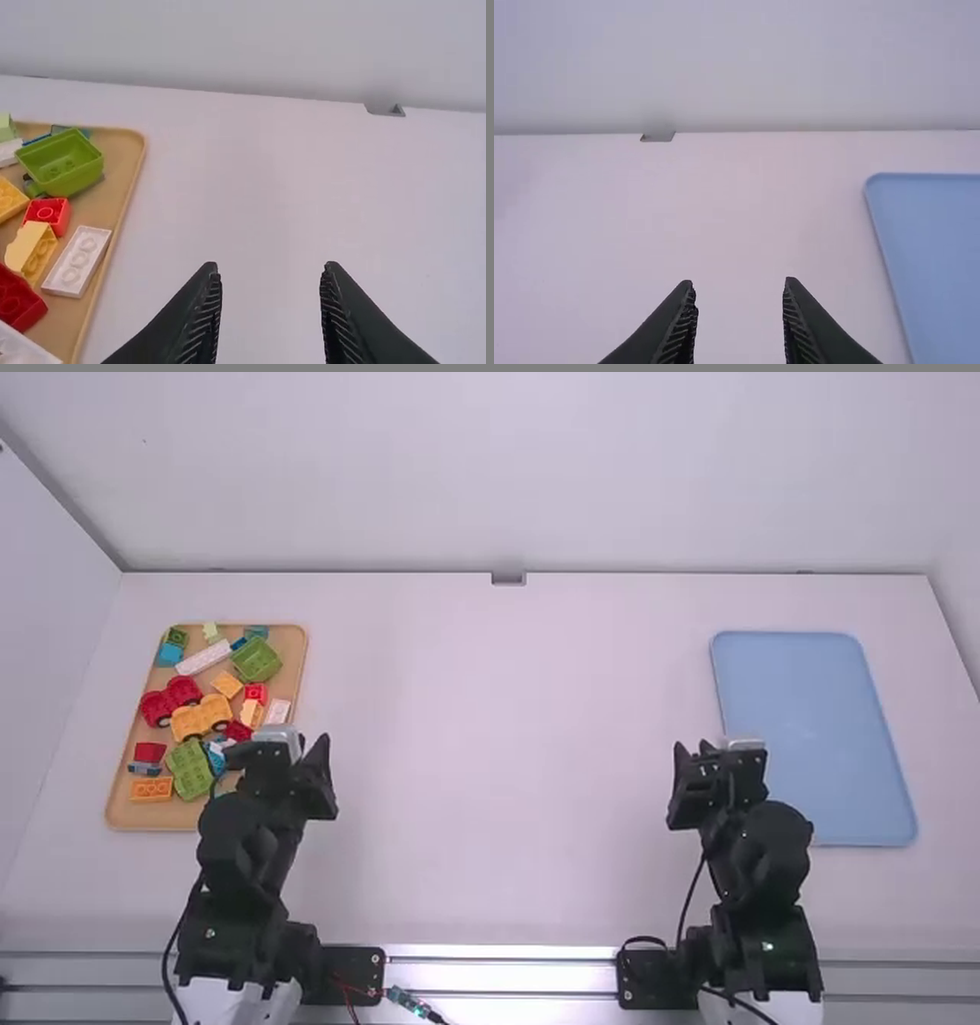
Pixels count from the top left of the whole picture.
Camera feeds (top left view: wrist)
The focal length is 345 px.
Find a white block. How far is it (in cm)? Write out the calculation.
Position in the image: (77, 262)
Edge pixels: (58, 295), (100, 228)
Size in the image = √((100 − 58)² + (295 − 228)²) = 79 px
True size ≈ 6.6 cm
Distance = focal length × true size ÷ size in the image = 345 × 6.6 ÷ 79 = 28.8 cm
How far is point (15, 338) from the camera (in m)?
0.238
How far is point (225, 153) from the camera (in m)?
0.449
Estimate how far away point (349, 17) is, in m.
0.514
